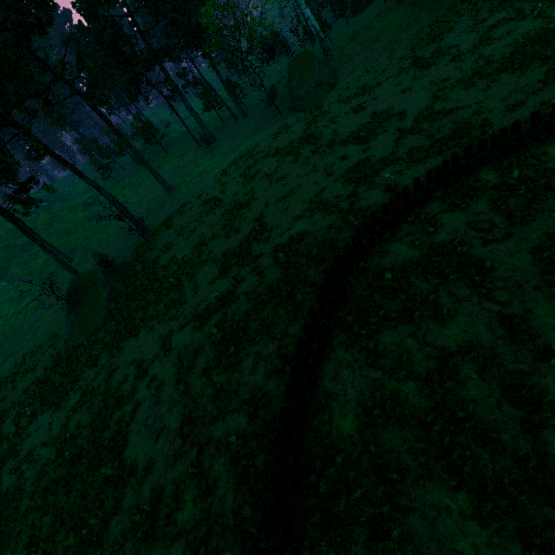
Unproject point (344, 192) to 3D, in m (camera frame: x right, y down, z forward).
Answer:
(4.03, -5.13, 16.66)

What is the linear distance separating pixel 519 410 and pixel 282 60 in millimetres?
87668

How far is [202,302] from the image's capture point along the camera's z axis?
672 inches

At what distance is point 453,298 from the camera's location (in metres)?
9.09

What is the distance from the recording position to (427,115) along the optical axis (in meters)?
17.7

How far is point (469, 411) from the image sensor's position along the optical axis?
7.29m

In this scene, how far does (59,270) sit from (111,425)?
4319 centimetres

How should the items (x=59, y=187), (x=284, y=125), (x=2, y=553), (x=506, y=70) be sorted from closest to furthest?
1. (x=2, y=553)
2. (x=506, y=70)
3. (x=284, y=125)
4. (x=59, y=187)

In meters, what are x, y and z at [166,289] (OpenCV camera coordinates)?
(-8.84, 0.93, 22.02)

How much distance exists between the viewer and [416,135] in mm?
16891

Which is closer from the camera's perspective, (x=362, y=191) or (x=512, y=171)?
(x=512, y=171)

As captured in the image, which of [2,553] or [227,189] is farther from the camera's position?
[227,189]

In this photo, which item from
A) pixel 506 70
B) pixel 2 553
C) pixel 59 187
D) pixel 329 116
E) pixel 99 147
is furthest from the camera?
pixel 59 187

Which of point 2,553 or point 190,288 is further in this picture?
point 190,288

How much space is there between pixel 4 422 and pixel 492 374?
32558 mm

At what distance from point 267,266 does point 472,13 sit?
1177 inches

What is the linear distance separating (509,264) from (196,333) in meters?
12.7

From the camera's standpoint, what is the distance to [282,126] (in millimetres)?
34969

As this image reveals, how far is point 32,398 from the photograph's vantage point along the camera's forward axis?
22656 mm

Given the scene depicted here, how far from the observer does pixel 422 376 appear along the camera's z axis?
783 centimetres

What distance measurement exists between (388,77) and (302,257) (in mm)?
24300

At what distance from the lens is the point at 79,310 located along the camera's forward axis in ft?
84.1

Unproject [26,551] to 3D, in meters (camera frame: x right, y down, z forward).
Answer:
(-10.25, 11.20, 11.33)
